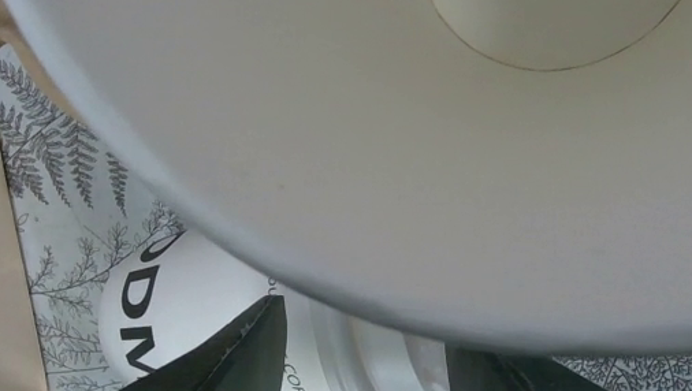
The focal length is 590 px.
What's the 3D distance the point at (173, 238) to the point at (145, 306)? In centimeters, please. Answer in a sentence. The distance from the point at (173, 238) to the point at (145, 306) is 2.8 centimeters.
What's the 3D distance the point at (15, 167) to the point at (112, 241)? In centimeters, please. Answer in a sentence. The distance from the point at (15, 167) to the point at (112, 241) is 5.9 centimeters.
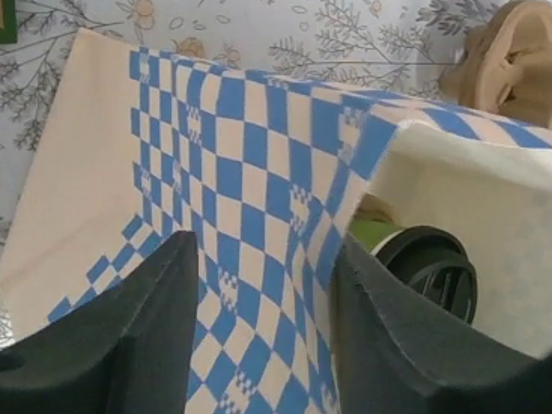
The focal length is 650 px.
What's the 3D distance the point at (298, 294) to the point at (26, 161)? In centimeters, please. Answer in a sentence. The distance from the point at (298, 294) to the point at (26, 161) is 24.2 centimeters.
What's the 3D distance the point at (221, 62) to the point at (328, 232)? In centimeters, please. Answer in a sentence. The distance from the point at (221, 62) to the point at (328, 232) is 27.2 centimeters.
